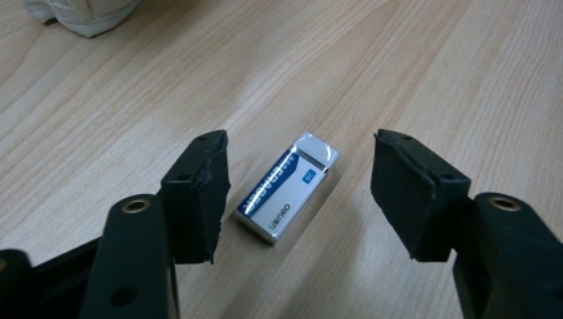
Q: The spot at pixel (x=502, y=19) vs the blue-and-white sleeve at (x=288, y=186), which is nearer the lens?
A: the blue-and-white sleeve at (x=288, y=186)
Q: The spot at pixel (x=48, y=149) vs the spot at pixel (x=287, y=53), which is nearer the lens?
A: the spot at pixel (x=48, y=149)
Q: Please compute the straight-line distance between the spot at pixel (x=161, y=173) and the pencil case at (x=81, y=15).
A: 8.6cm
